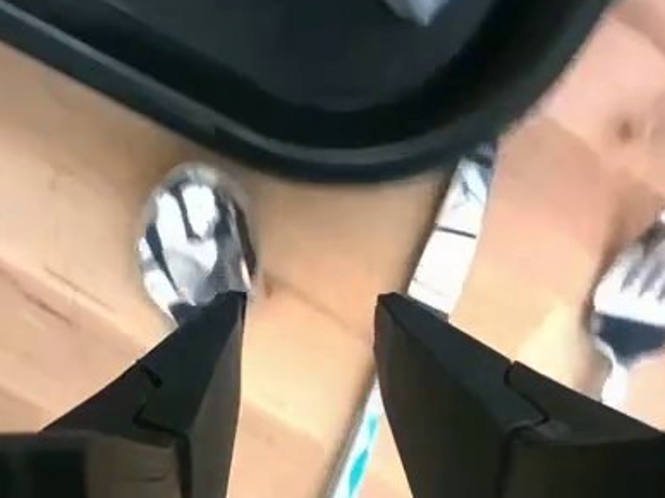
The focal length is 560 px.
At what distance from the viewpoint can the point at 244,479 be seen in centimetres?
20.8

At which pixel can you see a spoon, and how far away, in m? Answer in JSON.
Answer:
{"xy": [196, 248], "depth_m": 0.160}

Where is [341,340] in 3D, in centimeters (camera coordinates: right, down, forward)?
(0.2, 3.1, 19.4)

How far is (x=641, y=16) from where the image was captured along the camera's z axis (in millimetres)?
171

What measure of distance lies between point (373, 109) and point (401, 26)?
24mm

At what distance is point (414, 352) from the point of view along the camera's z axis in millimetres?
89

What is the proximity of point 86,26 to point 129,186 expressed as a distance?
0.161 ft

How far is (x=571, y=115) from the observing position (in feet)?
0.583

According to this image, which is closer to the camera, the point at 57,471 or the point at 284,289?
the point at 57,471

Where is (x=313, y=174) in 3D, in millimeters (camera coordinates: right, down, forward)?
(-6, -21, 154)

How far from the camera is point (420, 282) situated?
18.7 cm

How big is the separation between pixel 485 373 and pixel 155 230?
0.114 meters

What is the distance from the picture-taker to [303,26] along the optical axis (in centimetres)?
16.0

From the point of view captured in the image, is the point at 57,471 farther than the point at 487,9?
No

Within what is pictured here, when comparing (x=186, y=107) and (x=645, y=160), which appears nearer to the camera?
(x=186, y=107)

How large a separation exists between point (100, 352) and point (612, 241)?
0.175 metres

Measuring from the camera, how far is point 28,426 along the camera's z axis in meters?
0.196

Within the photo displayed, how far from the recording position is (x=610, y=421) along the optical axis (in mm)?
67

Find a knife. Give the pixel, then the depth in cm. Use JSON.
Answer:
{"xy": [459, 213], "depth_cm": 18.1}
